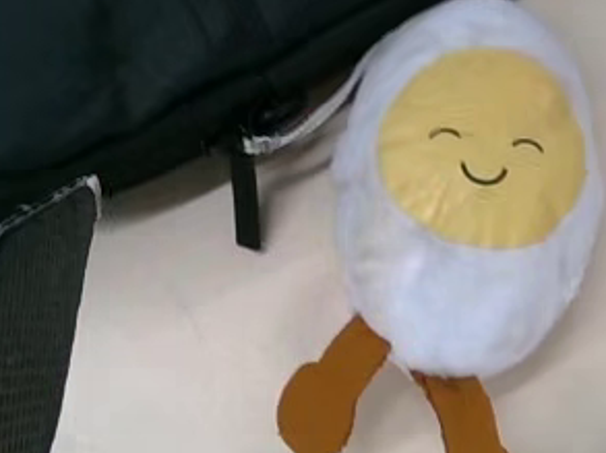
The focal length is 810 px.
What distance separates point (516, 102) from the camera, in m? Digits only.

0.180

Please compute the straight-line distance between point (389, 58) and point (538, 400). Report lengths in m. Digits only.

0.090

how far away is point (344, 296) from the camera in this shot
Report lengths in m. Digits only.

0.216

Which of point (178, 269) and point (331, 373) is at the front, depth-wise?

point (331, 373)

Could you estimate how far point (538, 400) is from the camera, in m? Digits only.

0.203

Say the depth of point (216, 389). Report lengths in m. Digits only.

0.211

